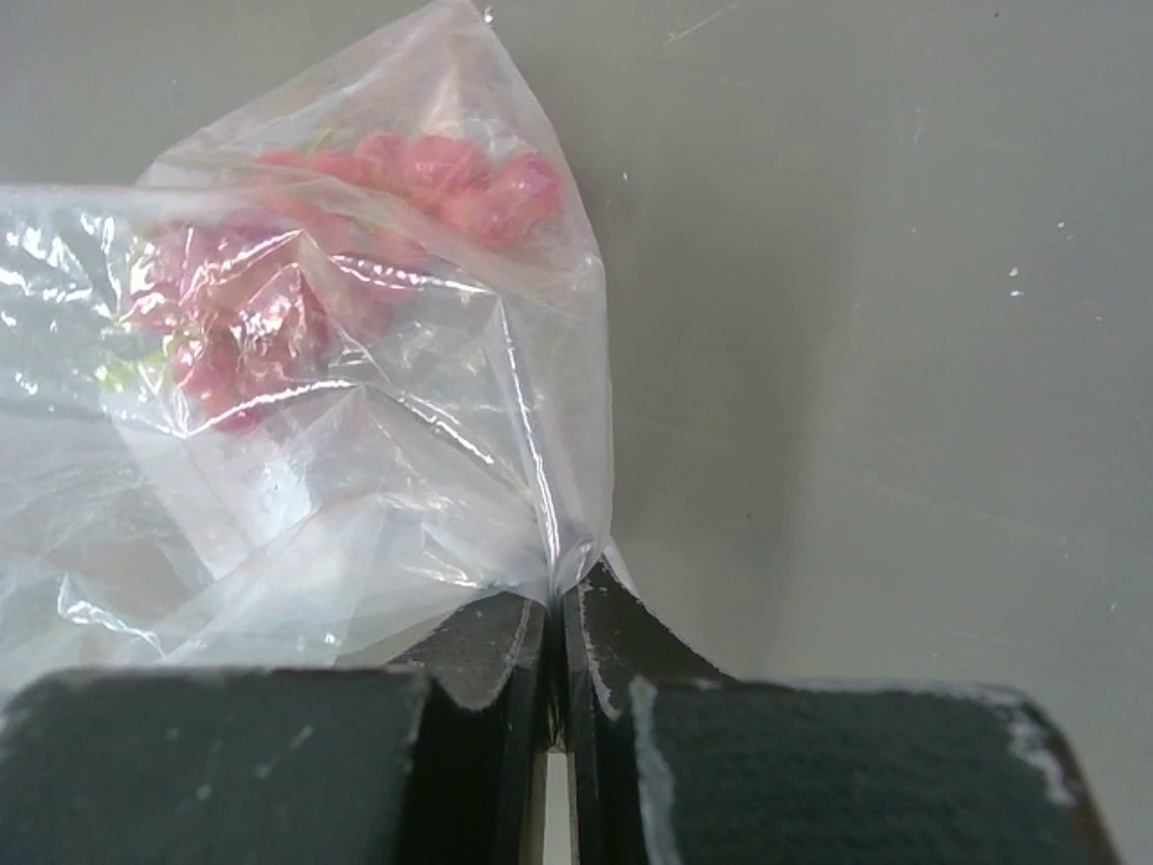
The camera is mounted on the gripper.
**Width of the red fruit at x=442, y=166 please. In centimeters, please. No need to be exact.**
3 cm.

